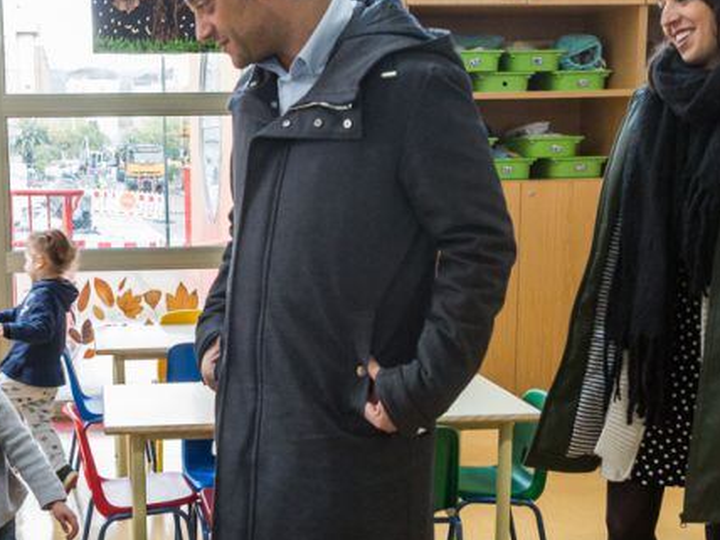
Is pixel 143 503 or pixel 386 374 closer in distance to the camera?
pixel 386 374

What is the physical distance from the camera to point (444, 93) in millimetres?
1204

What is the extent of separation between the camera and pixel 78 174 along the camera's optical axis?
13.1 feet

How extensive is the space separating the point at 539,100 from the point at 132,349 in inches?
96.0

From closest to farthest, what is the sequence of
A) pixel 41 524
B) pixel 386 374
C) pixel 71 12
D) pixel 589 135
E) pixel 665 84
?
pixel 386 374, pixel 665 84, pixel 41 524, pixel 71 12, pixel 589 135

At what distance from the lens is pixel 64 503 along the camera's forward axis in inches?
65.9

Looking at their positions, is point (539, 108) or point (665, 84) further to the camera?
point (539, 108)

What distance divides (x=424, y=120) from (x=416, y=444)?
0.46 m

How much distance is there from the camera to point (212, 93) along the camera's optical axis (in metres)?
4.04

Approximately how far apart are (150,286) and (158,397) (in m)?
1.65

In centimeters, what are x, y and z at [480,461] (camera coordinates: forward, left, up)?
(387, -47, -77)

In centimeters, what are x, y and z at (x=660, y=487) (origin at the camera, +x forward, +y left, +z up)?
(193, -57, -42)

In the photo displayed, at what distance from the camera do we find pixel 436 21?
4.35 m

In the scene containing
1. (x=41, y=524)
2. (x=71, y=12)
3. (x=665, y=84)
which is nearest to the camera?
(x=665, y=84)

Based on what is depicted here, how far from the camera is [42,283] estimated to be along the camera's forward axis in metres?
3.10

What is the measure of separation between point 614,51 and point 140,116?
86.8 inches

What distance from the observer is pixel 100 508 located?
246cm

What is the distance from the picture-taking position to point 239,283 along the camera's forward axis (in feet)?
4.21

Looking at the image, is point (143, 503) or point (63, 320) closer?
point (143, 503)

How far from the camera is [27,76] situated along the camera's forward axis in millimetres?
3811

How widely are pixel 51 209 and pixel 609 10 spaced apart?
275cm

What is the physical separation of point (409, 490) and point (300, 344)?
0.89 ft

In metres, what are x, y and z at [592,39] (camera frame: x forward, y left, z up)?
(4.34, -1.04, 1.06)
